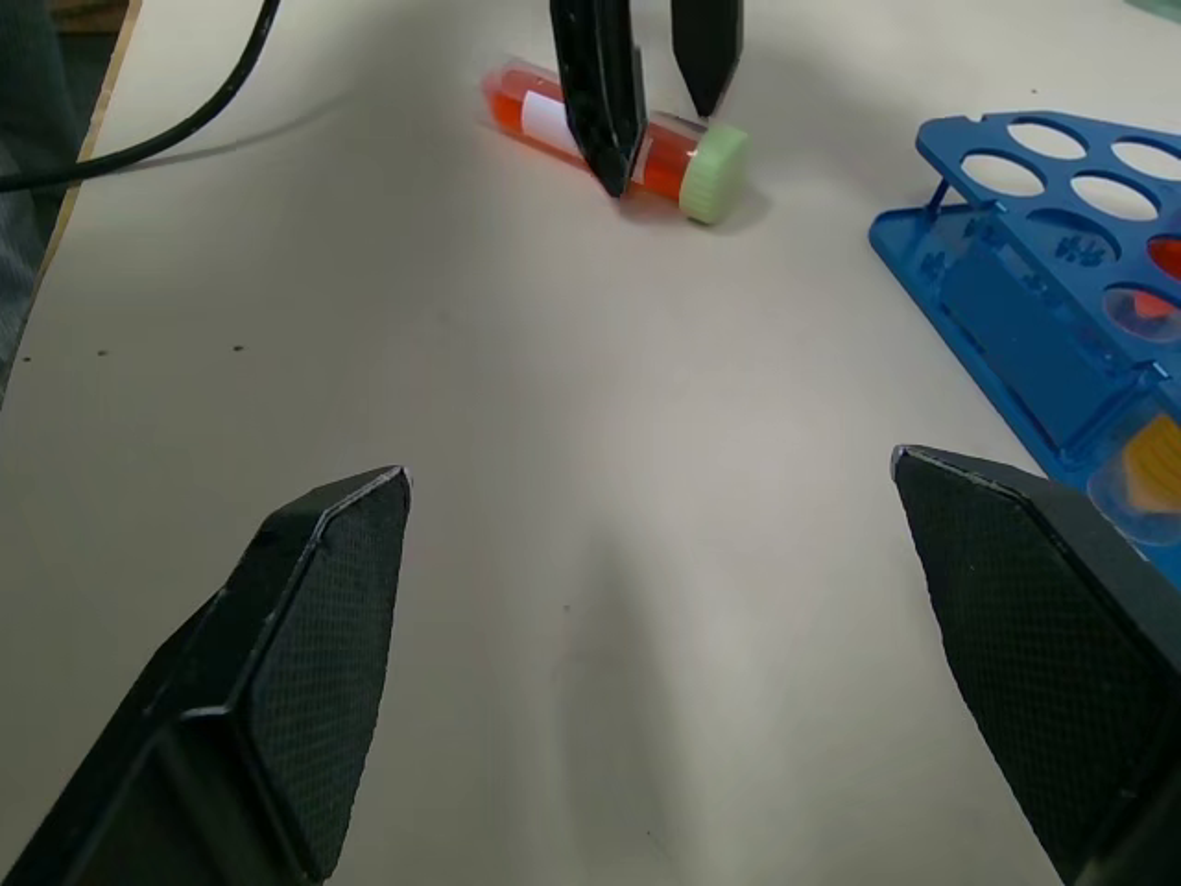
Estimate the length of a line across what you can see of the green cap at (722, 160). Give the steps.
Real span ≈ 3.4 cm
Opposite edges: (697, 220), (736, 129)
Span in pixels = √((736 − 697)² + (220 − 129)²) = 99 px
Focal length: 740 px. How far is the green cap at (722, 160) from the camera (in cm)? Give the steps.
Distance from the camera = focal length × real span / span in pixels = 740 × 3.4 / 99 = 25.4 cm
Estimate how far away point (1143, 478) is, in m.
0.19
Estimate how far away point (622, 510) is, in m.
0.18
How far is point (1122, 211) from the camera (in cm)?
26.2
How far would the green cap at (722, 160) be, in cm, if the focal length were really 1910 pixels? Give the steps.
Distance from the camera = focal length × real span / span in pixels = 1910 × 3.4 / 99 = 65.6 cm
